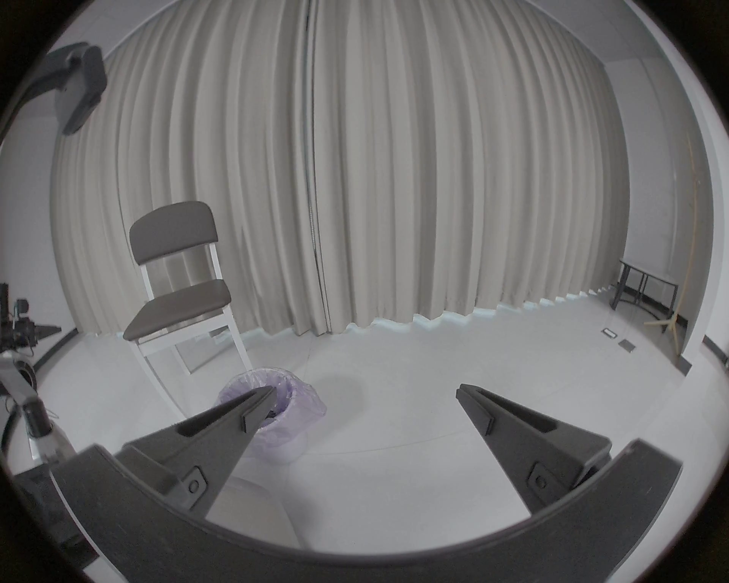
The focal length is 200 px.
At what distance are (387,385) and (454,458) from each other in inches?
14.58

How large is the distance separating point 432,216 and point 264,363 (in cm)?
112.0

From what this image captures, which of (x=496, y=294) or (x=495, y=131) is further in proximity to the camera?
(x=496, y=294)

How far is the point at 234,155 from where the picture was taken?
0.72 meters

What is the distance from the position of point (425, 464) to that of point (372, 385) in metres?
0.37

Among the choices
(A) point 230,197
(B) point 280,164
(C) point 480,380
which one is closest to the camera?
(C) point 480,380

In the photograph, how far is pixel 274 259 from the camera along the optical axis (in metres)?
1.02

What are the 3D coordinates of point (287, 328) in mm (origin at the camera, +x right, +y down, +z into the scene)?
(-480, 228, 1179)

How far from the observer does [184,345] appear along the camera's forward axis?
0.99 m

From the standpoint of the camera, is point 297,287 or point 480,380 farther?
point 297,287

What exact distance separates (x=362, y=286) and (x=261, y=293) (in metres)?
0.56

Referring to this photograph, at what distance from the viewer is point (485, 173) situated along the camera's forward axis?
2.885ft

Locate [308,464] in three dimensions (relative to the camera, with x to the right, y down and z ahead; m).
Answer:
(-0.163, 0.511, 0.458)

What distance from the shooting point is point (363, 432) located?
562mm

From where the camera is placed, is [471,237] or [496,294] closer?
[471,237]

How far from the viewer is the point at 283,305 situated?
1.12 metres

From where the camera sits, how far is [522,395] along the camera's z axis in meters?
0.59

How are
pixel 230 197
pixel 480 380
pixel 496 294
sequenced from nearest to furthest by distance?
1. pixel 480 380
2. pixel 230 197
3. pixel 496 294

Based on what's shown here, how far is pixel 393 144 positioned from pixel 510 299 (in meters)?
1.23

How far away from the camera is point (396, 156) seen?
2.645 ft

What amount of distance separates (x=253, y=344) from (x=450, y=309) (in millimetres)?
1209

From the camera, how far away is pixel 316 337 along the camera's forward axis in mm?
1089

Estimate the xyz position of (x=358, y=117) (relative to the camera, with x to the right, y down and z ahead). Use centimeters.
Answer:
(-2.2, -80.8, 72.2)
